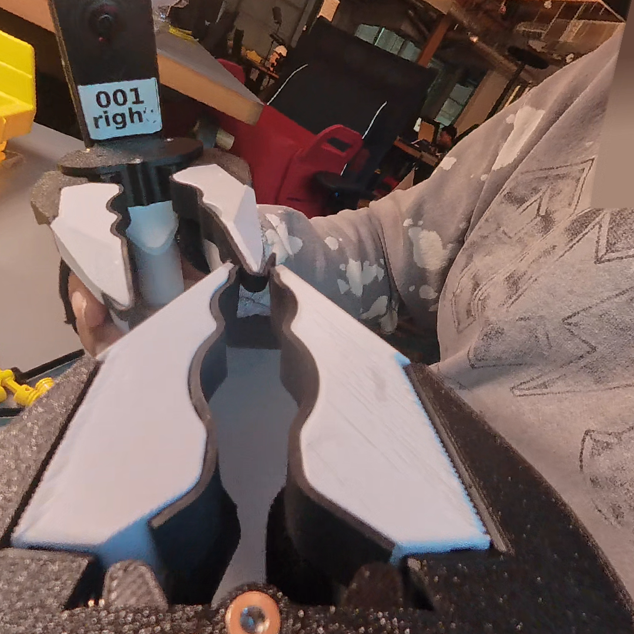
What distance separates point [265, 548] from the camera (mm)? 234 mm.
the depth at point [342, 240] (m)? 0.408 m.
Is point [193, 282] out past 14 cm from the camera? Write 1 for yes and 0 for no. 1
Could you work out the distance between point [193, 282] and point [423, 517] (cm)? 20.6 cm.
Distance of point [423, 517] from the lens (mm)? 69 mm.
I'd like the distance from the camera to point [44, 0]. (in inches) 19.7 in.
